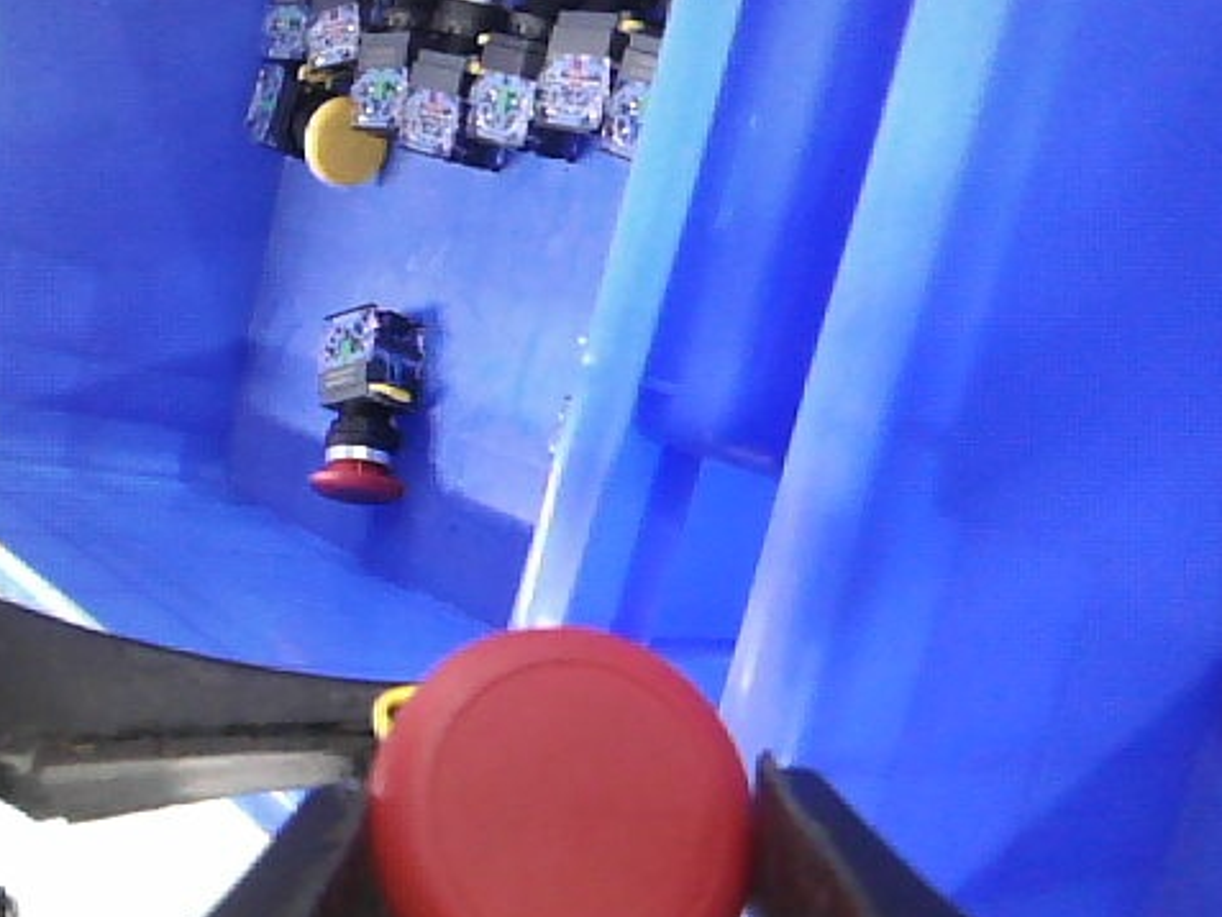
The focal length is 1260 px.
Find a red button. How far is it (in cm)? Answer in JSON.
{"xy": [562, 826], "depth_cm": 10.5}
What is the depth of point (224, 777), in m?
0.166
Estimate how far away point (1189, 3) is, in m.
0.206
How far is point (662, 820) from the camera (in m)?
0.106
